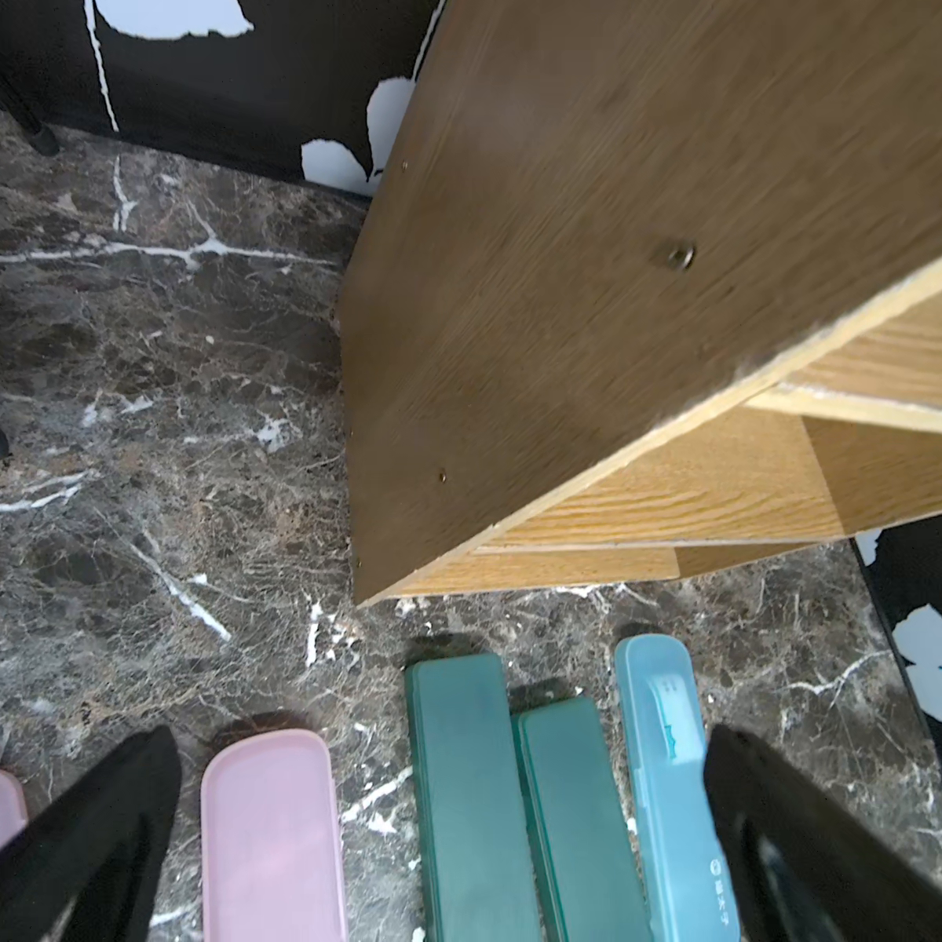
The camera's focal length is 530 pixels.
* **fingertip aim correction toward the inner pink case at (273, 858) (cm; count right and up as positive):** -9.9, -23.3
* **the blue case at (687, 878) separation from fingertips (cm):** 41.9
* **the green case at (577, 826) side relative to gripper (left/right):** right
